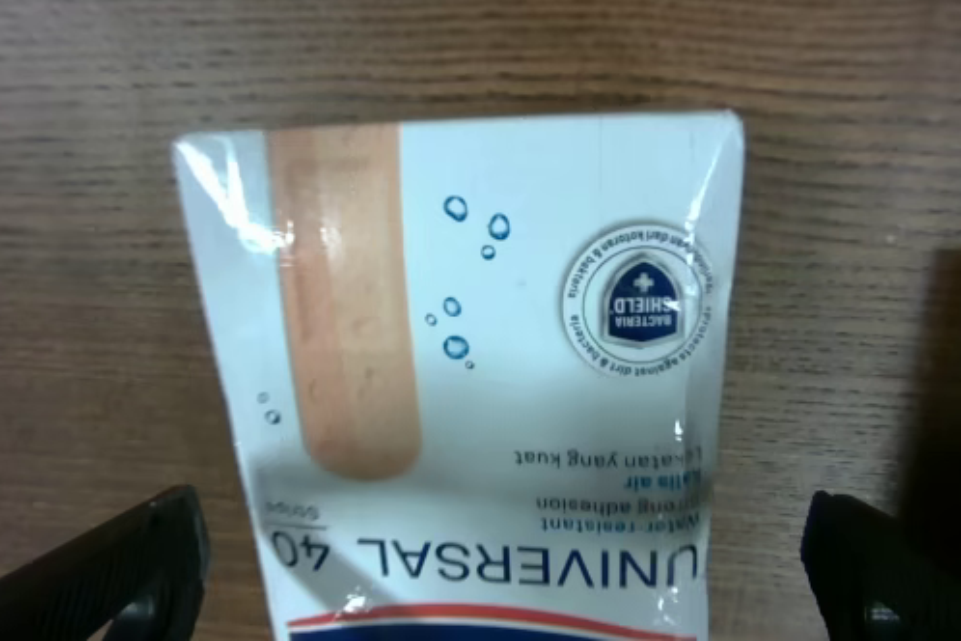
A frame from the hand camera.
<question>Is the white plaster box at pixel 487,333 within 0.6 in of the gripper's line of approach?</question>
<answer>no</answer>
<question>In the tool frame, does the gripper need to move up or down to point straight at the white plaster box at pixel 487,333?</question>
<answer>up</answer>
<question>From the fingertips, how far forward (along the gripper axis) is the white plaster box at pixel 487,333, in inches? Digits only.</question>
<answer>0.3</answer>
